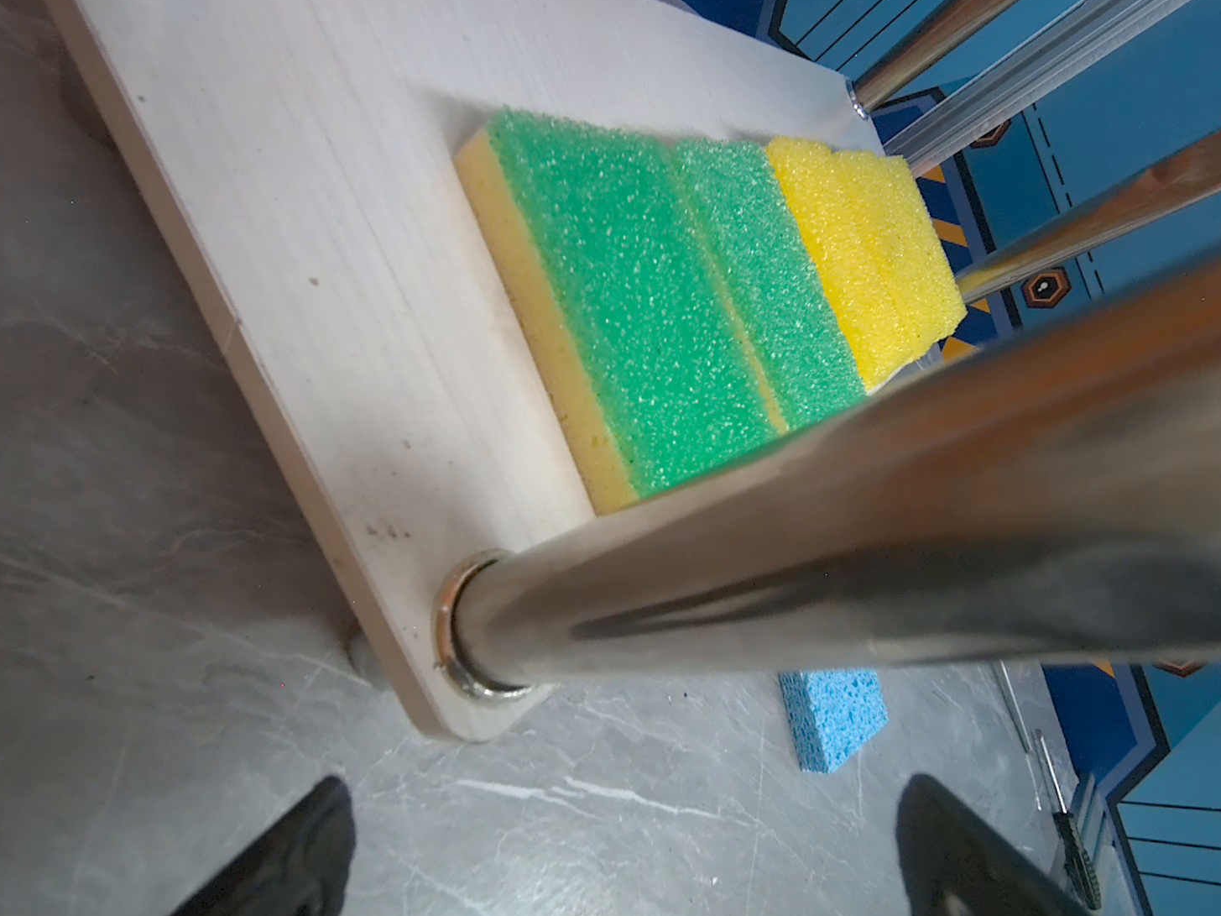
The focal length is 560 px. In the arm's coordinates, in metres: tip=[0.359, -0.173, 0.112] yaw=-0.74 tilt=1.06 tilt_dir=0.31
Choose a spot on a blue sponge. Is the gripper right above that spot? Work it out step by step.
Blue sponge: pixel (836, 702)
Going straight down, the gripper lands at: (392, 784)
Gap right in the picture ≈ 0.221 m
Gap up in the picture ≈ 0.026 m
Picture right, in the arm's axes = (cos(yaw), sin(yaw)) = (cos(-0.74), sin(-0.74)) = (0.738, -0.674)
Picture up, in the arm's axes = (-sin(yaw), cos(yaw)) = (0.674, 0.738)
Move = gap right * picture right + gap up * picture up = 0.221 * (0.738, -0.674) + 0.026 * (0.674, 0.738) = (0.181, -0.130) m
Target = tip + move = (0.359, -0.173) + (0.181, -0.130) = (0.540, -0.303) m
Length of the move = sqrt(0.181^2 + (-0.130)^2) = 0.223 m
Lined up (within 0.02 m)? 0.223 >= 0.02, so no
